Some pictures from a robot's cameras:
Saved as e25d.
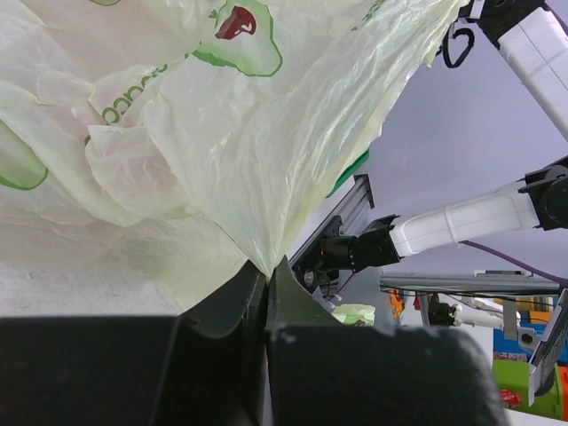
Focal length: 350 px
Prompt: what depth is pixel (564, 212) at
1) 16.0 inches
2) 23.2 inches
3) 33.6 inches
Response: 1

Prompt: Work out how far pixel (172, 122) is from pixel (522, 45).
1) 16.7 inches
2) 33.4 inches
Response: 1

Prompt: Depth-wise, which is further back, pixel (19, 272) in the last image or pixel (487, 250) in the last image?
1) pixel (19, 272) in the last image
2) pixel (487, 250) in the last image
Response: 2

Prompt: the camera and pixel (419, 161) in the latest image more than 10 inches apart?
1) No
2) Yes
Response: 2

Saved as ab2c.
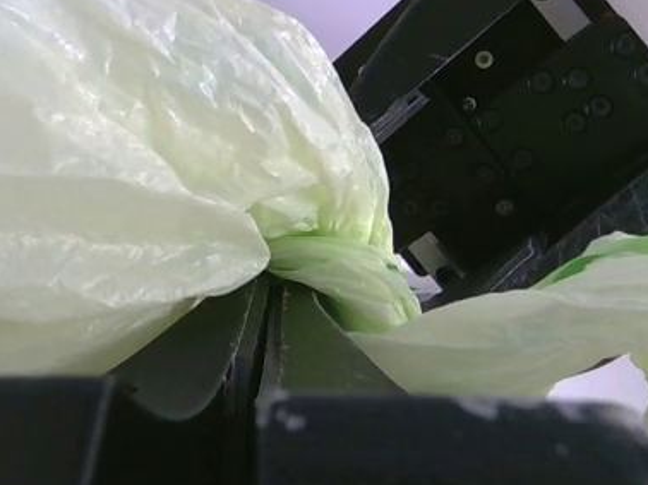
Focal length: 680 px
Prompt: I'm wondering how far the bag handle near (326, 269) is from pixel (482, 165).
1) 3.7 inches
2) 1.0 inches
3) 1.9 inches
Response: 1

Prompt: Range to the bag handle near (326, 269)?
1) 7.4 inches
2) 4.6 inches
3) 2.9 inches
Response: 2

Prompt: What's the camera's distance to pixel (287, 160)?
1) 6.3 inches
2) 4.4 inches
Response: 2

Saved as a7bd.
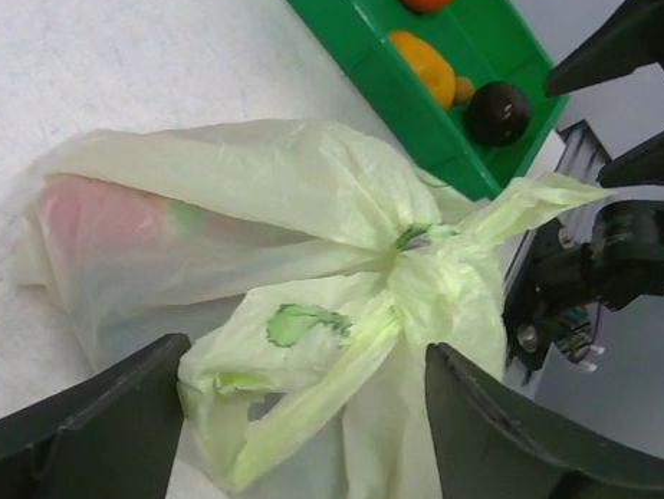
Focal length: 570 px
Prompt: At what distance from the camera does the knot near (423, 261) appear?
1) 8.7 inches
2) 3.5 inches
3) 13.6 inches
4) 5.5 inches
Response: 1

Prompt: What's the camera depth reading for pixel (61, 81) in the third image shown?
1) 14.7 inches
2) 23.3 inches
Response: 1

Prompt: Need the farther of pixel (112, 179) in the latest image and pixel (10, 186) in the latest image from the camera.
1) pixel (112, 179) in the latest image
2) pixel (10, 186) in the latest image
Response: 2

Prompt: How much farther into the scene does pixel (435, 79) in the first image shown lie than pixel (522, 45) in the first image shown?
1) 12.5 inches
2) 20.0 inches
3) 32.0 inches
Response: 1

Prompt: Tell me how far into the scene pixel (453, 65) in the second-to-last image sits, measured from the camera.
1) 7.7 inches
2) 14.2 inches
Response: 1

